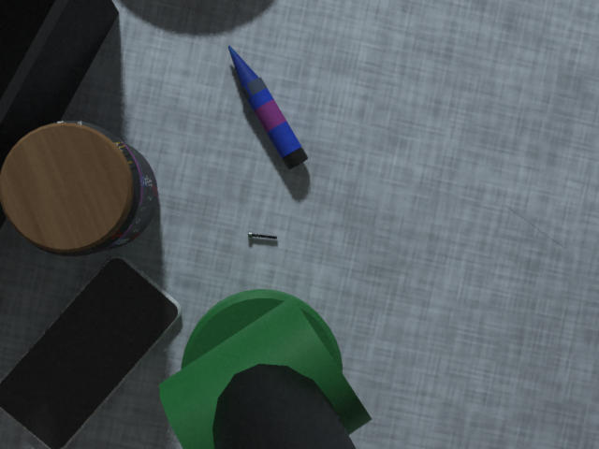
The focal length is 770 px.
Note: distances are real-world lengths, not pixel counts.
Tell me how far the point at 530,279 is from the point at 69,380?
0.378 meters

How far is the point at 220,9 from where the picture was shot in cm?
61.5

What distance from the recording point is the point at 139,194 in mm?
503

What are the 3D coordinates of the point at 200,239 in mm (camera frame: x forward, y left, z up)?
(615, 79, -12)

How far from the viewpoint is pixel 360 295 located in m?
0.625

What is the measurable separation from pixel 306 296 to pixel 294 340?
15.9 centimetres

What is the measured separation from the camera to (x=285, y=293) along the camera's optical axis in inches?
24.11

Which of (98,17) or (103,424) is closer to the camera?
(98,17)

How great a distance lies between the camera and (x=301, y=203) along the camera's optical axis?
621 millimetres

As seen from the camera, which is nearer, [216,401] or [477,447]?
[216,401]

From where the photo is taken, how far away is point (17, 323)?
1.986ft

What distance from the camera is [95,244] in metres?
0.484

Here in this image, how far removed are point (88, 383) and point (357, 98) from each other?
30.9 centimetres

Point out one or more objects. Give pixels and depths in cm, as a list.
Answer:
- jar (77, 189): 48.1 cm
- marker (269, 113): 60.0 cm

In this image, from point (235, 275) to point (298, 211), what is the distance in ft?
0.235

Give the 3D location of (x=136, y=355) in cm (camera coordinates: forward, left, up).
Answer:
(60.4, 12.8, -10.3)

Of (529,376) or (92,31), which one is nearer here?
(92,31)

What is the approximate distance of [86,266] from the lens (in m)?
0.609
